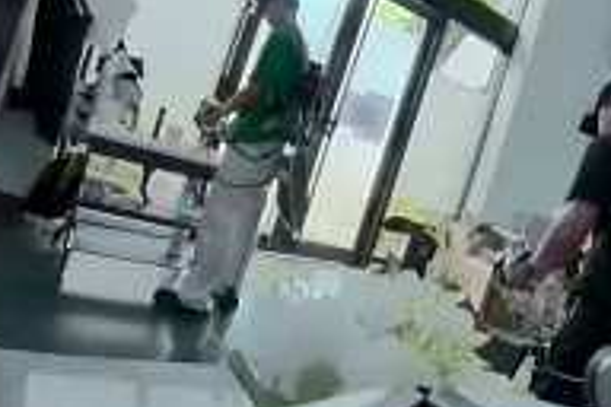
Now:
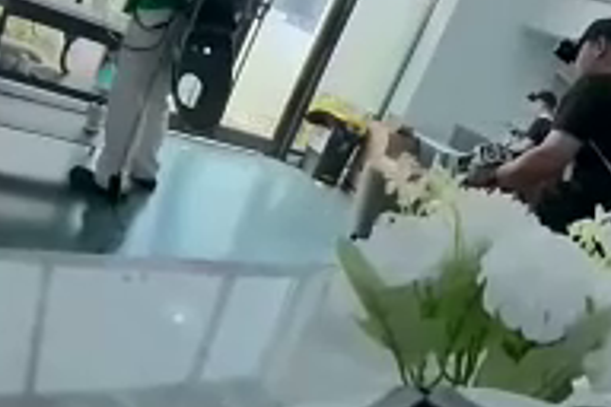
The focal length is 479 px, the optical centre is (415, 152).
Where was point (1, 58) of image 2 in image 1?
[86, 191]
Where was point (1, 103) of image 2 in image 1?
[89, 232]
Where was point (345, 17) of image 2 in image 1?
[410, 124]
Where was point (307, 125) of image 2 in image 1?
[385, 233]
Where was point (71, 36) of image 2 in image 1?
[149, 168]
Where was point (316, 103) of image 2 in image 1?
[392, 210]
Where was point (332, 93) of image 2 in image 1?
[408, 200]
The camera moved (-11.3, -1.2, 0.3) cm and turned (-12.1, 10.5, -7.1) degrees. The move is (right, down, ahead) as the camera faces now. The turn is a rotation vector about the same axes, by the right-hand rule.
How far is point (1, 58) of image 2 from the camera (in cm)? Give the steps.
Same point in image 1: (86, 191)
Lens distortion: too large to triangulate
Depth: about 177.2 cm
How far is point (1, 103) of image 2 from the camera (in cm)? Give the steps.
Same point in image 1: (89, 232)
Lens distortion: too large to triangulate
Depth: about 205.7 cm
